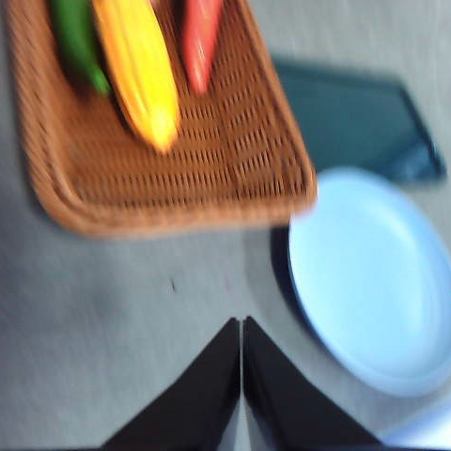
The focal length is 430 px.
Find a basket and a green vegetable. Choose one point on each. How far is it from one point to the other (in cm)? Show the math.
Basket: pixel (170, 160), depth ~ 33.6 cm
Green vegetable: pixel (78, 42), depth ~ 31.0 cm
Difference in the image plane ~ 10.1 cm
Depth difference = 33.6 - 31.0 = 2.6 cm
Straight-line distance = sqrt(difference in the image plane**2 + depth difference**2) = sqrt(10.1**2 + 2.6**2) = 10.4 cm
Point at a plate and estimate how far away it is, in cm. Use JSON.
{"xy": [376, 283], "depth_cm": 40.8}
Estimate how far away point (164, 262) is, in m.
0.310
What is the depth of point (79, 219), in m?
0.226
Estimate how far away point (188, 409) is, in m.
0.076
